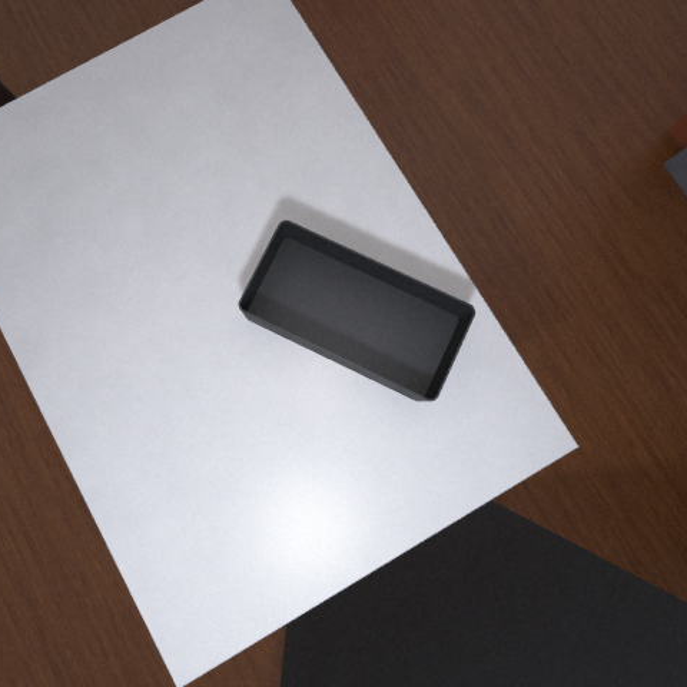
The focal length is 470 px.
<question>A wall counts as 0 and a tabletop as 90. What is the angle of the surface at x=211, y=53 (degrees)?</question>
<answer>90 deg</answer>
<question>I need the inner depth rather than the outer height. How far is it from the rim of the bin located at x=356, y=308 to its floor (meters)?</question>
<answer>0.056 m</answer>
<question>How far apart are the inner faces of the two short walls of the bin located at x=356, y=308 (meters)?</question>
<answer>0.257 m</answer>
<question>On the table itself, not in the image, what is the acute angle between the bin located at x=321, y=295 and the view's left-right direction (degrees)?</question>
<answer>25 deg</answer>
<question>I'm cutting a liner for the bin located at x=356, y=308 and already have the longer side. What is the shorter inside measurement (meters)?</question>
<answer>0.122 m</answer>
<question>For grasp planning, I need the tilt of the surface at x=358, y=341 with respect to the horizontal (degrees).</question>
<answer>0 deg</answer>
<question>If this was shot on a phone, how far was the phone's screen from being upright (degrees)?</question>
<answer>81 deg</answer>
